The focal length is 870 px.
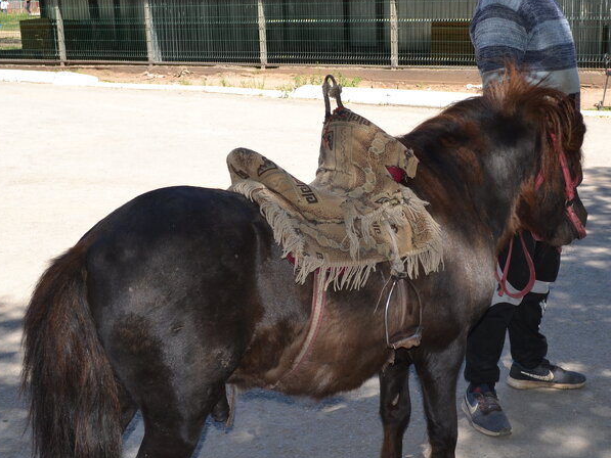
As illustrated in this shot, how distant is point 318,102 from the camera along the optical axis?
606 inches

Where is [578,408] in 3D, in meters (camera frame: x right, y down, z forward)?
(1.25, 0.83, 3.89)

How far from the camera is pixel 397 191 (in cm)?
276

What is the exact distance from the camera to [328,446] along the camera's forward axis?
12.2 ft

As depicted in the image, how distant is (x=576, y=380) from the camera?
4058mm

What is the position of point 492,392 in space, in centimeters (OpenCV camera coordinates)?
(83, 73, 380)

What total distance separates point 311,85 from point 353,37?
22.6 ft

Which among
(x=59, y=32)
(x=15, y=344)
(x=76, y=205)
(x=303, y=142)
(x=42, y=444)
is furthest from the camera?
(x=59, y=32)

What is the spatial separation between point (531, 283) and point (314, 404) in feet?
3.86

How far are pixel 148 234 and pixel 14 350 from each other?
264 centimetres

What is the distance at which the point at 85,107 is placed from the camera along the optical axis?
14.6 metres

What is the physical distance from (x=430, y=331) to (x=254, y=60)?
19151 mm

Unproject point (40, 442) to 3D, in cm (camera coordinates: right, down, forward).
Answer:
(-75, 61, 256)

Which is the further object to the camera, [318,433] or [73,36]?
[73,36]

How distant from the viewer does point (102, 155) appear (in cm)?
1008

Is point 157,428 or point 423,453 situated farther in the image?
point 423,453

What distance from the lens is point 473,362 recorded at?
382cm

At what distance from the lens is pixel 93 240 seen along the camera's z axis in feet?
8.33

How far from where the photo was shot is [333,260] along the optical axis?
102 inches

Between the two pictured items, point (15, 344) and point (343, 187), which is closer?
point (343, 187)

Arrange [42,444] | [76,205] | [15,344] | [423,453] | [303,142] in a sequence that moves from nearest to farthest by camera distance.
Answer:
[42,444] → [423,453] → [15,344] → [76,205] → [303,142]

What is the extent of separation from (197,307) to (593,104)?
13845mm

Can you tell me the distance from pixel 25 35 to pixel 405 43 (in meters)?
11.7
